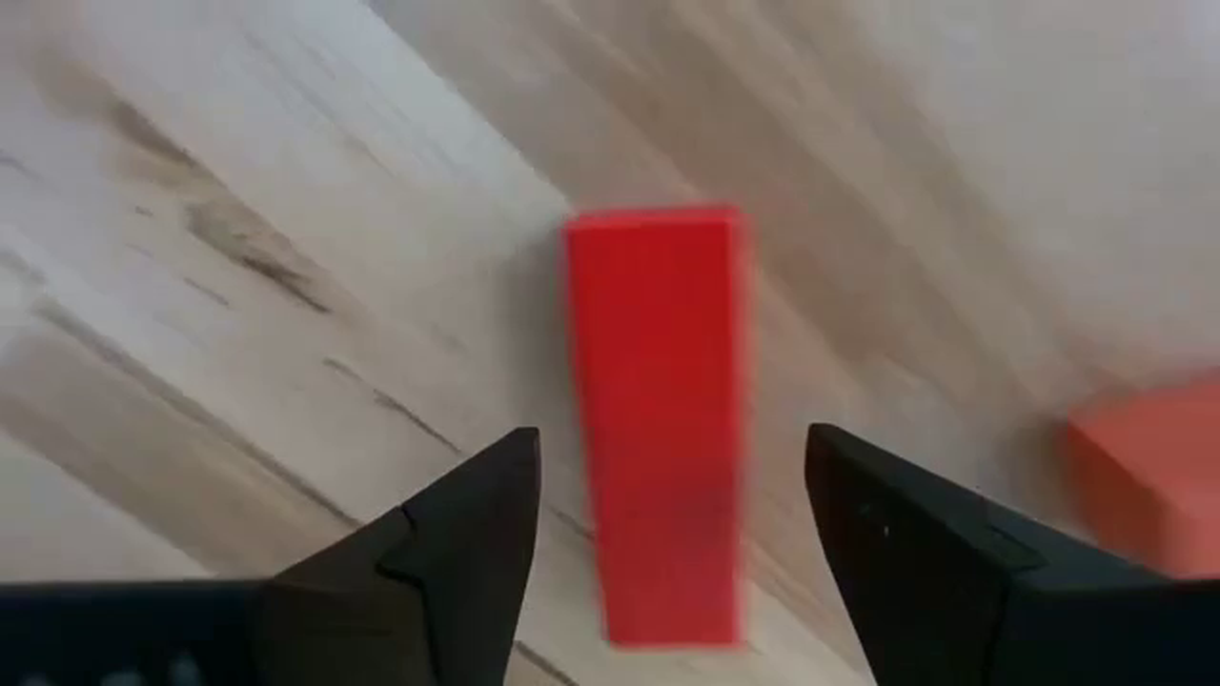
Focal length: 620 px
How wide should I open the fingers to get around the red block located at (654, 258)? A rough figure will do. 3 cm
